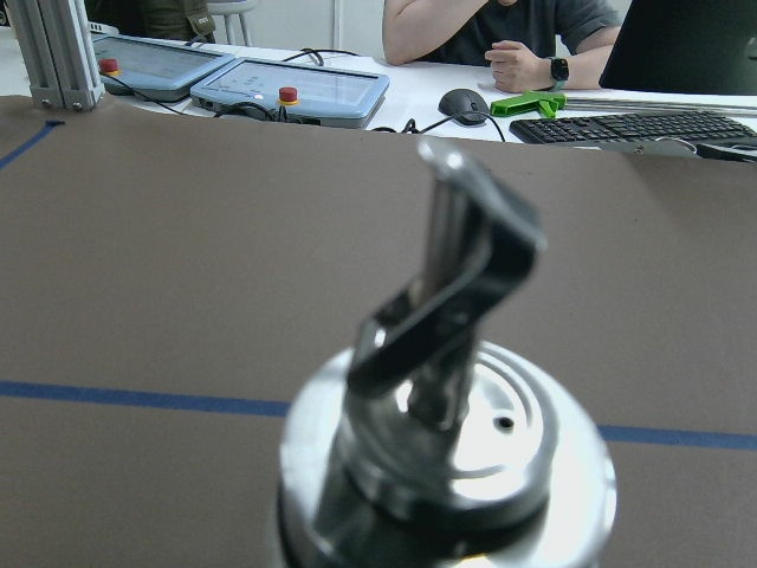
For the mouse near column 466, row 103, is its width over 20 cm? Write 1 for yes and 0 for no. 0
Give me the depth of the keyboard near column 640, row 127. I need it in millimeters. Its depth is about 933 mm.
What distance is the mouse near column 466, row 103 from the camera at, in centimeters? The depth is 94.9 cm.
